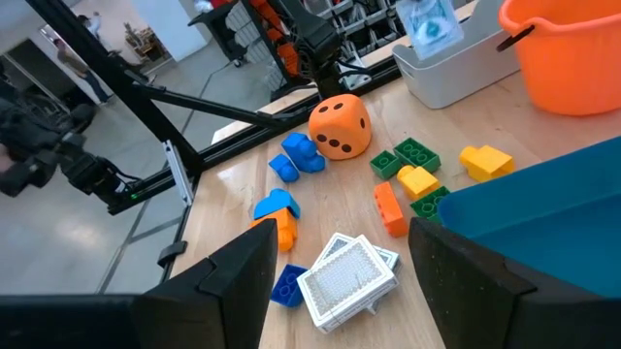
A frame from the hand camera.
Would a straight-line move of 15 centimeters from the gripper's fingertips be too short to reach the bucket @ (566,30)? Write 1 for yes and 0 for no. 1
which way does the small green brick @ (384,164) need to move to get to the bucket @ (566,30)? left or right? right
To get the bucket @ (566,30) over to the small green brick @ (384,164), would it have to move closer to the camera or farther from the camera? farther
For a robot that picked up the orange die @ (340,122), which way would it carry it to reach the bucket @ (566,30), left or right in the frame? right
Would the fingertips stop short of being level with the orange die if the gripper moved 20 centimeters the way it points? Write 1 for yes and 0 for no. 1
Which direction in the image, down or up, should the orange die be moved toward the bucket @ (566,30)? up
